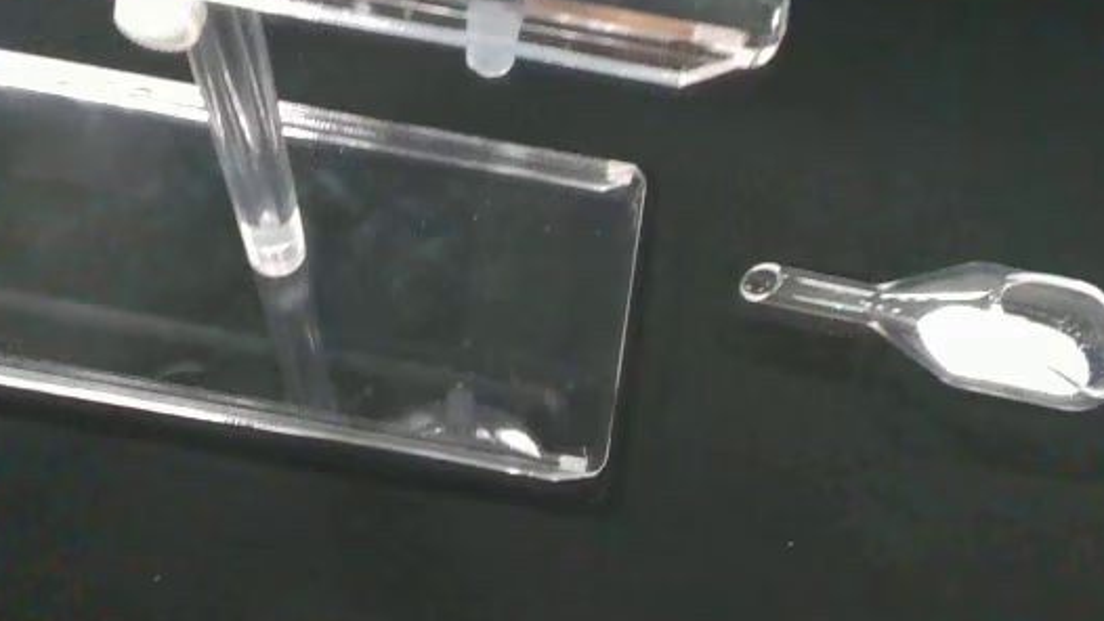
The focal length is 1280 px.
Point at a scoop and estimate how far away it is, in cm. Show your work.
Pixel: (985, 330)
Edges: (928, 369), (948, 266)
Apparent size = sqrt((948 - 928)^2 + (369 - 266)^2) = 105 px
Physical size: about 2.9 cm
Distance = focal length * physical size / apparent size = 1280 * 2.9 / 105 = 35.4 cm
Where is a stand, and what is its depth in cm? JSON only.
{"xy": [261, 273], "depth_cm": 35.6}
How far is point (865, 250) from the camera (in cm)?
37.5
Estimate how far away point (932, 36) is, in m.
0.41
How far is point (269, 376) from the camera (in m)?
0.34
